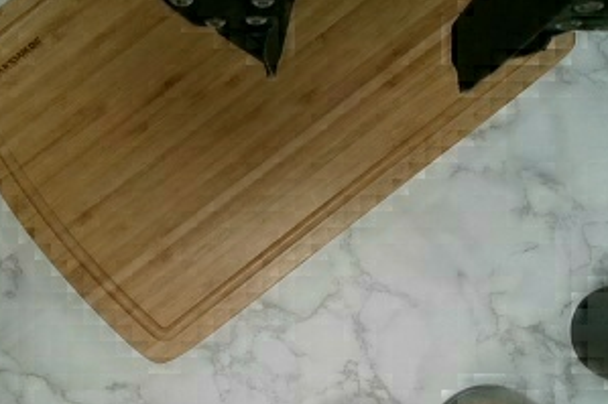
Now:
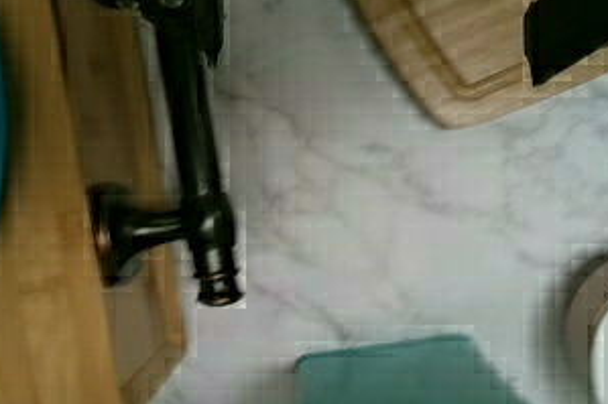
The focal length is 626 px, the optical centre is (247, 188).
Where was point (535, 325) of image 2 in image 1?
out of view
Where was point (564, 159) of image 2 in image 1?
[256, 362]
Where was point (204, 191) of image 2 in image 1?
out of view
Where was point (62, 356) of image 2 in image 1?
out of view
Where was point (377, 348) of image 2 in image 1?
out of view
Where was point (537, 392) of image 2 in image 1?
out of view
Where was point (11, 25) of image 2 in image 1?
out of view
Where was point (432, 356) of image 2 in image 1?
out of view
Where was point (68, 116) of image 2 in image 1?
out of view
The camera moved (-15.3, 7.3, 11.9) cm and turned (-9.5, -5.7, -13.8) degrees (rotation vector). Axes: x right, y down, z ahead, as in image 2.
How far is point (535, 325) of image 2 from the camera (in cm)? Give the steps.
Same point in image 1: out of view, so can't triangulate
Estimated depth ≈ 37.6 cm
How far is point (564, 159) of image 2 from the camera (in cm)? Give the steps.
Same point in image 1: (256, 362)
Lens distortion: small
Without the rotation = (256, 362) rotated by (9.5, 5.7, 13.8) degrees = (288, 260)
Parallax in x = 288 − 564 = -276 px
Pixels from centre = 288 − 247 = 41 px
Depth = (focal length × move right − pixels from centre × move ahead) / parallax = (626 × (-15.3) − 41 × 11.9) / (-276) = (-9577.8 − 487.9) / (-276) = -10065.7 / (-276) = 36.5 cm
